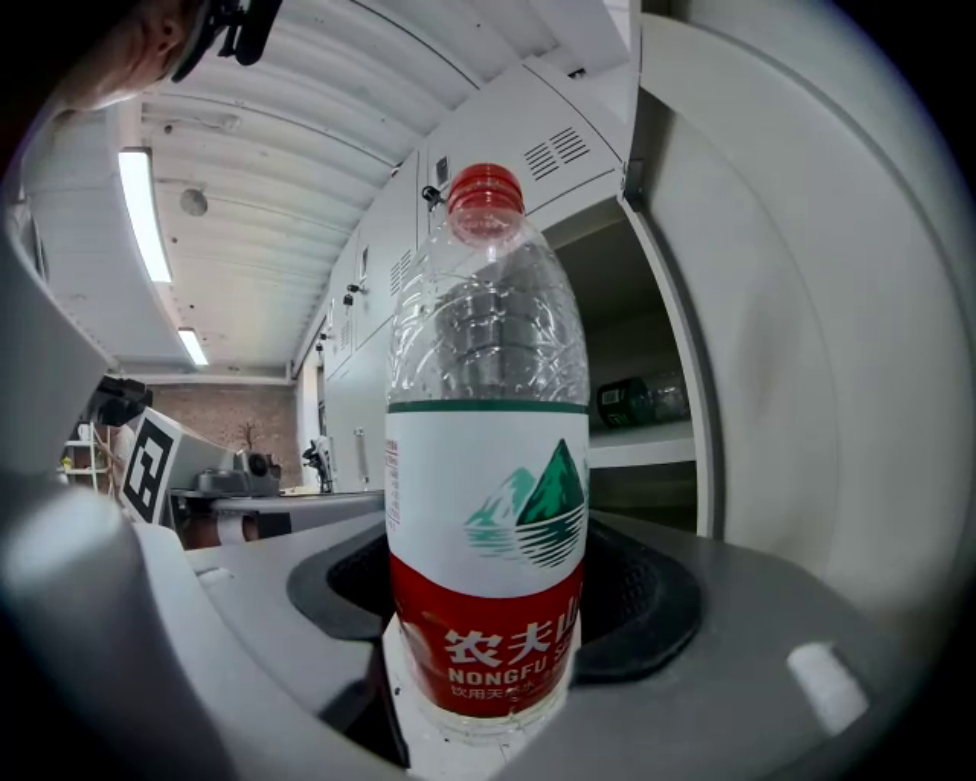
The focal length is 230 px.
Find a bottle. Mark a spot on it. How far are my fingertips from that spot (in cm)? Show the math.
Where the fingertips would meet: at (474, 502), depth ≈ 10.7 cm
Bottle: at (490, 376), depth ≈ 5.9 cm
Ahead = object depth - fingertip depth = 5.9 - 10.7 = -4.8 cm
Right of the fingertips ≈ 0.7 cm
Down from the fingertips ≈ -5.8 cm
Total distance = √(ahead² + right² + down²) = √((-4.8)² + 0.7² + (-5.8)²) = 7.6 cm
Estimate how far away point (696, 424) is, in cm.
11.9
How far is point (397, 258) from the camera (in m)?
0.369
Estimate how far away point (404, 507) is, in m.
0.060
